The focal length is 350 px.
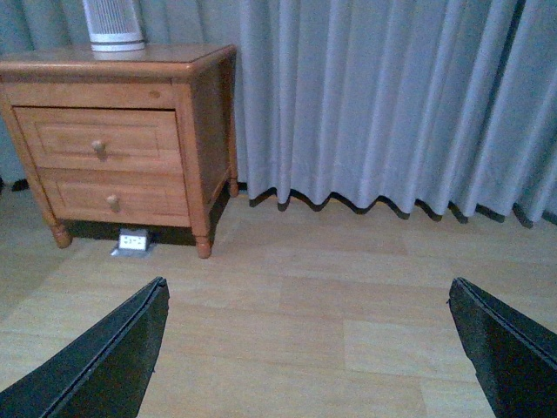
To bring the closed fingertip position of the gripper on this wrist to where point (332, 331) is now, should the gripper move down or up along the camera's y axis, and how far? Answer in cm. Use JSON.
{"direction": "down", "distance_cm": 23.4}

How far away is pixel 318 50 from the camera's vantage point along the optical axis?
88.2 cm

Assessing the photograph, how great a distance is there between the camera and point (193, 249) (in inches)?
39.06

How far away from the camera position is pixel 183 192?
805 mm

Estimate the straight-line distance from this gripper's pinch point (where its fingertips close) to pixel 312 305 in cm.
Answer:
74.1

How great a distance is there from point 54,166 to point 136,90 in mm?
298

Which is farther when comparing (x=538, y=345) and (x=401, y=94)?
(x=401, y=94)

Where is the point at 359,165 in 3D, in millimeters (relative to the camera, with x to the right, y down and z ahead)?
(240, -140, 1028)

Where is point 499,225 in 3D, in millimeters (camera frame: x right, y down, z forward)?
(709, 41, 1106)

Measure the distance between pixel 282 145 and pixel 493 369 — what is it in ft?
3.165

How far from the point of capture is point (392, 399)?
0.617 m

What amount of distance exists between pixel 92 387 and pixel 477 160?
104.2 cm

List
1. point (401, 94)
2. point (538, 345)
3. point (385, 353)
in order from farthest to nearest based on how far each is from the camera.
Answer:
1. point (401, 94)
2. point (385, 353)
3. point (538, 345)

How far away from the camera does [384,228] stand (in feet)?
3.575

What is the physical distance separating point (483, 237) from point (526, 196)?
0.164 metres

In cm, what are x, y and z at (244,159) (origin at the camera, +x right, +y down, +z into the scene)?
(-11.3, -17.5, 113.8)

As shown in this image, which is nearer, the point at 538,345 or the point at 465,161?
the point at 538,345

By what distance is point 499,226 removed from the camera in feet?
3.613

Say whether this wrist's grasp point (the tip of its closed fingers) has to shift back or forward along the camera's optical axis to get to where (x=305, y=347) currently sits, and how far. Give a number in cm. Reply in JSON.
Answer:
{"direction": "forward", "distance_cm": 61.0}

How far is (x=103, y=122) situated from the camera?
746 millimetres

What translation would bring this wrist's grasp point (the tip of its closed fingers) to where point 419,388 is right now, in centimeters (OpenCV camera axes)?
(25.0, 30.1, 53.2)

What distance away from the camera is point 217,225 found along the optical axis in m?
1.100

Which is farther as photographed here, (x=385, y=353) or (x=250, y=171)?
(x=250, y=171)

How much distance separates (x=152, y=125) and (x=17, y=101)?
0.300 meters

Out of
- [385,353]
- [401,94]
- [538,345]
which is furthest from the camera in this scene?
[401,94]

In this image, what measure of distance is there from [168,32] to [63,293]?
0.718m

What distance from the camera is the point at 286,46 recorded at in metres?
0.870
